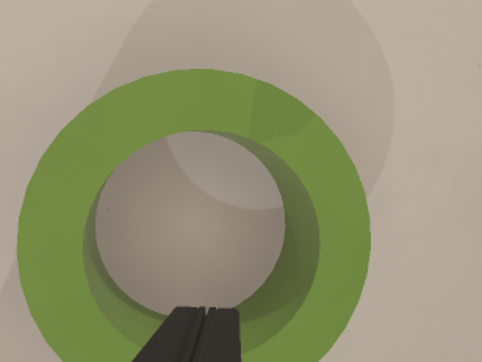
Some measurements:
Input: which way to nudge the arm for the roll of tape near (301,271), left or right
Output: Should be right.
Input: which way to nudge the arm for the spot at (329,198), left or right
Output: Should be right.
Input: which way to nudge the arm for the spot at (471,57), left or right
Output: Should be right.
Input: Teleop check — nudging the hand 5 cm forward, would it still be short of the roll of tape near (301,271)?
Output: Yes.
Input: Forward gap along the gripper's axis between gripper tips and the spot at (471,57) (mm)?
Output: Roughly 144 mm ahead of the tips.
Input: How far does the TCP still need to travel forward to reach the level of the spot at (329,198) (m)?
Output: The spot at (329,198) is 0.061 m ahead.
